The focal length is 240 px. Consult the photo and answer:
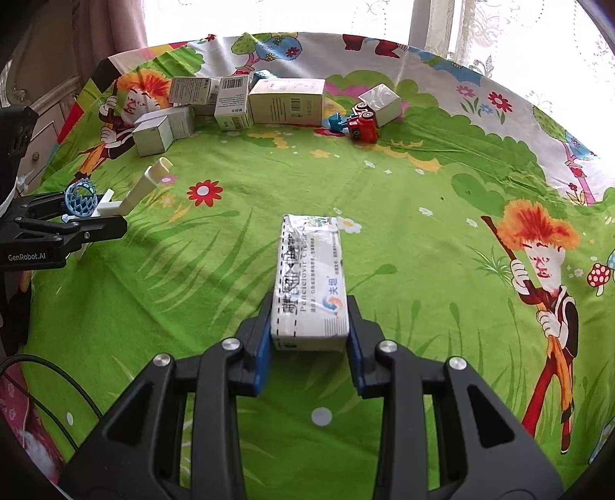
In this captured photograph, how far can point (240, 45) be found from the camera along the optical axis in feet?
1.173

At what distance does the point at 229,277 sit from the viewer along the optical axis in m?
0.137

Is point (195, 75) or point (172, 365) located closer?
point (172, 365)

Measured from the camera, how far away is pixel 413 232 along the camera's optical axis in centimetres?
16.9

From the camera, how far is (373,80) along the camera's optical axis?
0.296 m

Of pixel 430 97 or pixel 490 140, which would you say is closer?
pixel 490 140

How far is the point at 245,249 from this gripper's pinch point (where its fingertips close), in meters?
0.058

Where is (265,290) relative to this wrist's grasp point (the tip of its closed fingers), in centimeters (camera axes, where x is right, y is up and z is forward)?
(-2.8, 0.7, 0.4)

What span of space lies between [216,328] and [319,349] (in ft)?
0.195

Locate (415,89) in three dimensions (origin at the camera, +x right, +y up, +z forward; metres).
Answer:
(0.155, 0.221, 0.275)

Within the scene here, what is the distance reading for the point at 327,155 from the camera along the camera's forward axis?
23.7 centimetres

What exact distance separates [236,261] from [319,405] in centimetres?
9.9

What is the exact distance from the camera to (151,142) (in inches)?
9.16

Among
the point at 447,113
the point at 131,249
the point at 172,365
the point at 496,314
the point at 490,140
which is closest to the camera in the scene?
the point at 172,365

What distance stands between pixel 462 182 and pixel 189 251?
10.59 inches

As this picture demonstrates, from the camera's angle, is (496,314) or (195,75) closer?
(496,314)

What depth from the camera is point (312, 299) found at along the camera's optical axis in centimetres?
10.2

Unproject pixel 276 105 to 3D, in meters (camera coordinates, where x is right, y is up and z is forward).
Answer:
(-0.044, 0.172, 0.268)

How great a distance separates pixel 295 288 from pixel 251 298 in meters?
0.038

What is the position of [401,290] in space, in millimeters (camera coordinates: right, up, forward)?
(55, -32, 136)

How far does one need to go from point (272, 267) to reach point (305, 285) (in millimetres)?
43

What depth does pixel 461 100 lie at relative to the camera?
253mm

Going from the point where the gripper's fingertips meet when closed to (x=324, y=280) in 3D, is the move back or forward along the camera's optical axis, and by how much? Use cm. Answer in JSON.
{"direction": "back", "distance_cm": 2.0}

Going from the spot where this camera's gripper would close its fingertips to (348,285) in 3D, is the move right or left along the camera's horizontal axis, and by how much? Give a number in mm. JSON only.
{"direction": "right", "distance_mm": 21}

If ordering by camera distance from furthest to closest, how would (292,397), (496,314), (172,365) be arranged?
(496,314) → (292,397) → (172,365)

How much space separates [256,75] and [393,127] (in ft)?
0.745

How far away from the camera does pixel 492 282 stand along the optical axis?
0.139 m
